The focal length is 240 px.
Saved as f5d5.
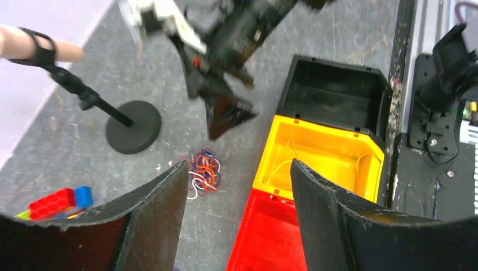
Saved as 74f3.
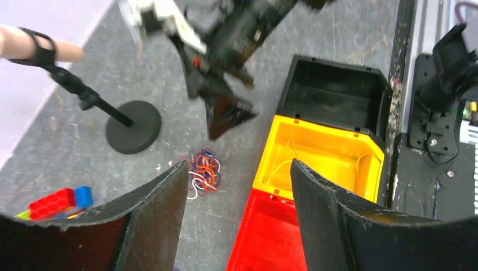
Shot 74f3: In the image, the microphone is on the left.
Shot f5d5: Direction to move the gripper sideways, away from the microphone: right.
